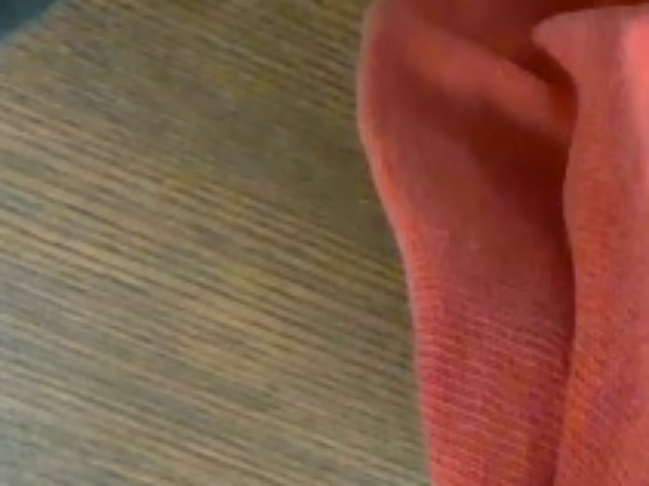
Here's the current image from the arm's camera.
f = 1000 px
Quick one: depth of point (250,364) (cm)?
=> About 18 centimeters.
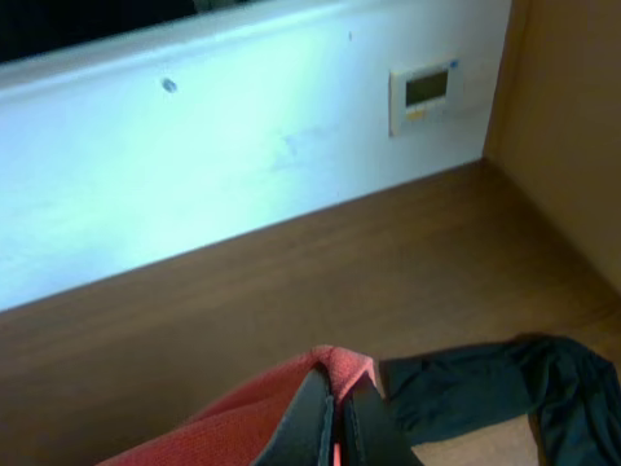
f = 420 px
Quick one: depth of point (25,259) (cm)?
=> About 75 centimeters.
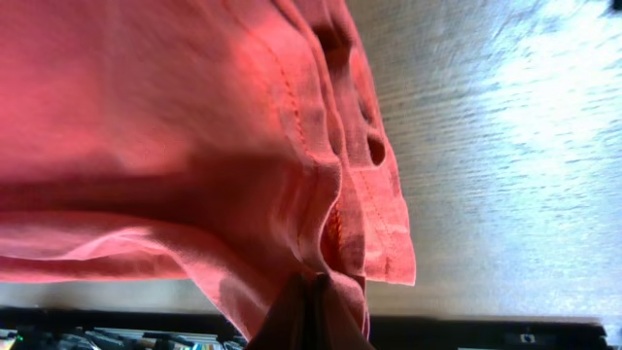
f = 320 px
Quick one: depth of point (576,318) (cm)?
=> About 22 centimeters.
